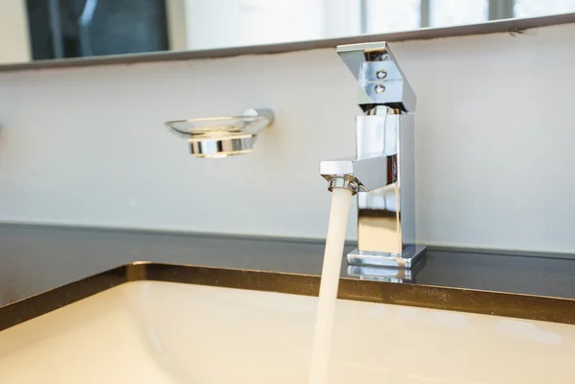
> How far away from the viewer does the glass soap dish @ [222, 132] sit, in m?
0.790 m.
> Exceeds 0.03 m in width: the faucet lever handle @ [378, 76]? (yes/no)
Yes.
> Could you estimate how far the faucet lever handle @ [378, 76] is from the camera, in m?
0.696 m from the camera.
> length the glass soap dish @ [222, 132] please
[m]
around 0.097 m
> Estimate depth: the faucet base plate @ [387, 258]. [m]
It's 0.729 m away.
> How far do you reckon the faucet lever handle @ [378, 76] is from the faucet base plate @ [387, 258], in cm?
It's about 15.9 cm.
